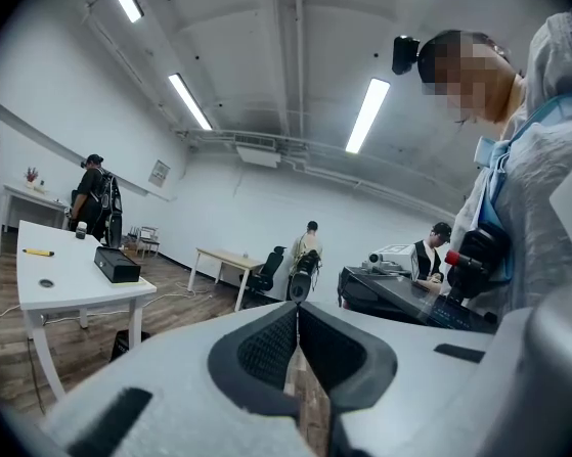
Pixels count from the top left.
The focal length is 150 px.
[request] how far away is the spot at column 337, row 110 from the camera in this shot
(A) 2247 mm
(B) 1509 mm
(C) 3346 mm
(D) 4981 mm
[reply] A
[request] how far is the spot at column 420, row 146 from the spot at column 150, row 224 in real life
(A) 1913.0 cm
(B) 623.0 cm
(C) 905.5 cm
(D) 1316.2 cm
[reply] B
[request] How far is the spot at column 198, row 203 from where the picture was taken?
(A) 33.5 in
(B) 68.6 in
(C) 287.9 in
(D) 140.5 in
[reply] D
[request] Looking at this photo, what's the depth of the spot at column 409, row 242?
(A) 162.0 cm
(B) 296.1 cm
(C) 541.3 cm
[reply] B
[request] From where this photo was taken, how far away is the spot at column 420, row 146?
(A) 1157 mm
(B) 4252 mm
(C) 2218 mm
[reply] C
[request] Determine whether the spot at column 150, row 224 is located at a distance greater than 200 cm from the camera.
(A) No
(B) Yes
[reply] B
